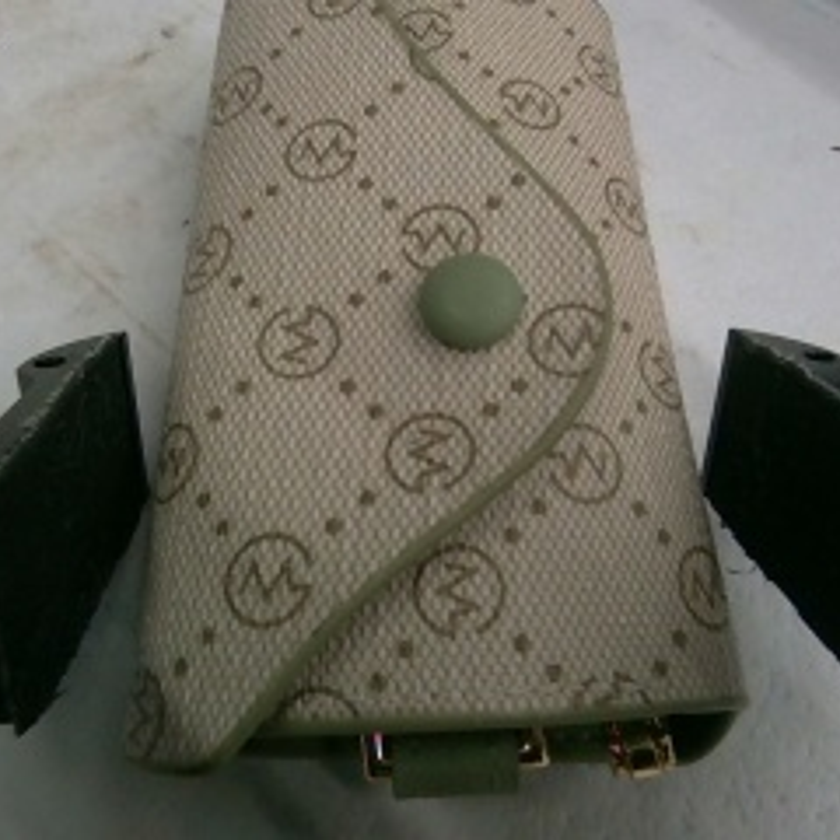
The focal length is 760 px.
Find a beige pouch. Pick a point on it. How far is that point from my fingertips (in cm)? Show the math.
Where the fingertips would meet: at (423, 463), depth ≈ 11.2 cm
Beige pouch: at (432, 568), depth ≈ 7.0 cm
Forward = object depth − fingertip depth = 7.0 − 11.2 = -4.2 cm
Right of the fingertips ≈ -0.2 cm
Down from the fingertips ≈ 0.7 cm
Straight-line distance = √(forward² + right² + down²) = √((-4.2)² + (-0.2)² + 0.7²) = 4.3 cm
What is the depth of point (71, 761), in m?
0.09
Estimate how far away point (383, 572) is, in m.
0.07
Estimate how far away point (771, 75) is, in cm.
13.7
